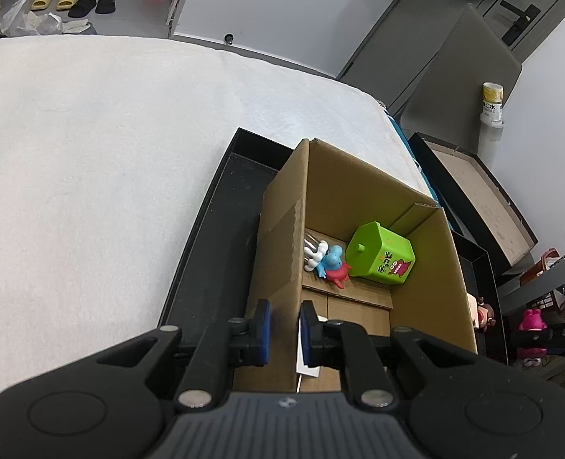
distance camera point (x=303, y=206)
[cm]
18.4
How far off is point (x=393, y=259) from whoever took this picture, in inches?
10.8
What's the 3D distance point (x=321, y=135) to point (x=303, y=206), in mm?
288
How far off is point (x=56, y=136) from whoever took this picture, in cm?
24.8
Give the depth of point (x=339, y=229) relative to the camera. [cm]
30.9
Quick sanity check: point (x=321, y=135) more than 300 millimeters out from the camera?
Yes.
